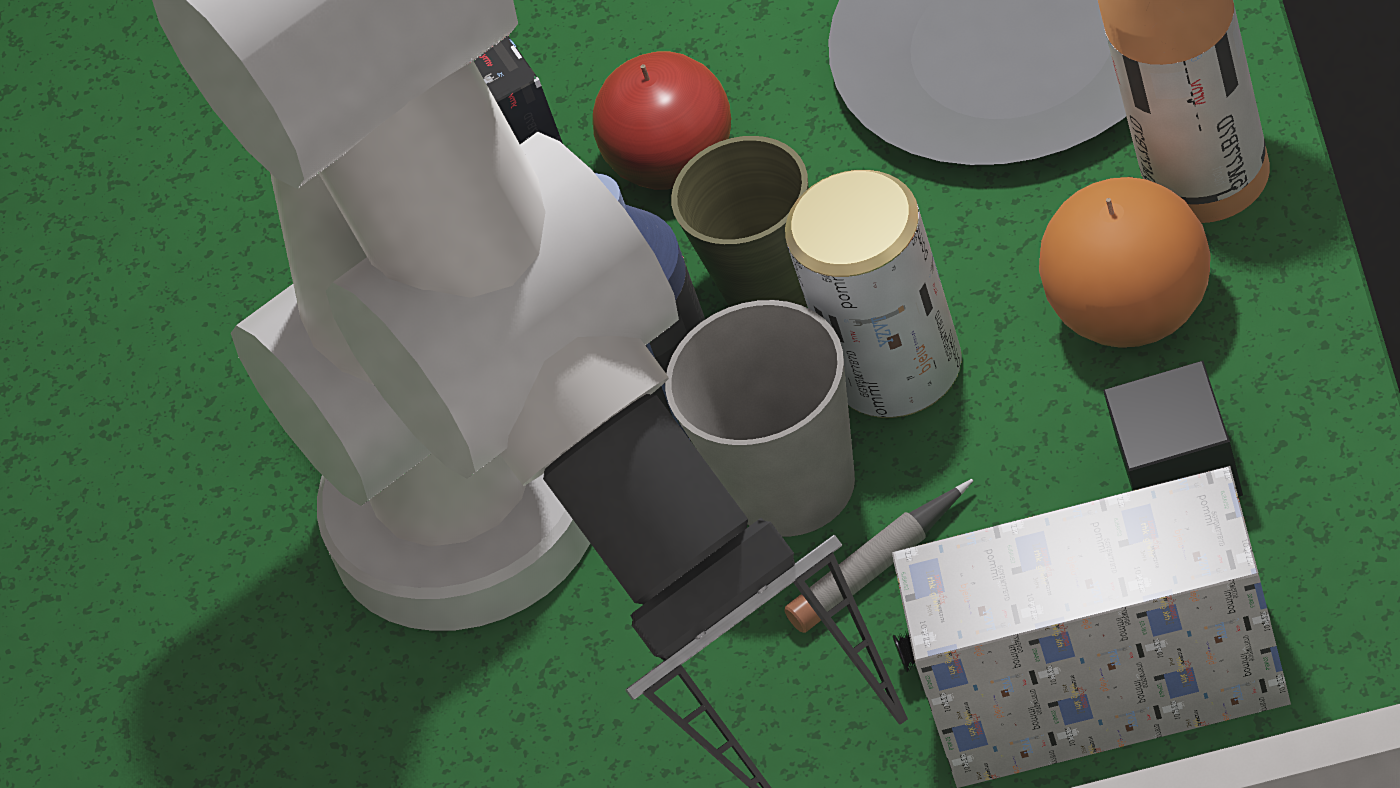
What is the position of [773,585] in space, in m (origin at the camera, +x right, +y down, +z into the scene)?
(0.032, 0.085, 2.537)

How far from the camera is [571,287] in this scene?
250.7 centimetres

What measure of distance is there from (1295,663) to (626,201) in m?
0.476

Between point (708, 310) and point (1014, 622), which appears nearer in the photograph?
point (1014, 622)

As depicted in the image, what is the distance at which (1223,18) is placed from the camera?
279.2cm

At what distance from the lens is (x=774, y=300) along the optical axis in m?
2.798

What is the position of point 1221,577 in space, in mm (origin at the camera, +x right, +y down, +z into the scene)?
(238, 84, 2621)

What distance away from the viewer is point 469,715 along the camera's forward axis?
280.3cm

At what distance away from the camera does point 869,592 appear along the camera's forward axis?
279.4cm

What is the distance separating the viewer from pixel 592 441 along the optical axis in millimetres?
2518

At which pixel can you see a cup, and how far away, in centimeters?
(768, 411), 284.6 centimeters

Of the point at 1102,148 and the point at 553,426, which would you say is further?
the point at 1102,148

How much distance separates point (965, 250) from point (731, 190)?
12.3cm

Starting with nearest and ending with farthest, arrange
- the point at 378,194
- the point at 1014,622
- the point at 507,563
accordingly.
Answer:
the point at 378,194 < the point at 1014,622 < the point at 507,563

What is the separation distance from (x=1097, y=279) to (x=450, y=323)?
16.93 inches

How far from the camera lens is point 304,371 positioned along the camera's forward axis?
2706mm

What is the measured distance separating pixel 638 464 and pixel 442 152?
0.170m

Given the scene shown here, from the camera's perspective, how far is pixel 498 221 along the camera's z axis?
2.485 meters

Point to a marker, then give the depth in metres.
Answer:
(873, 557), 2.788 metres
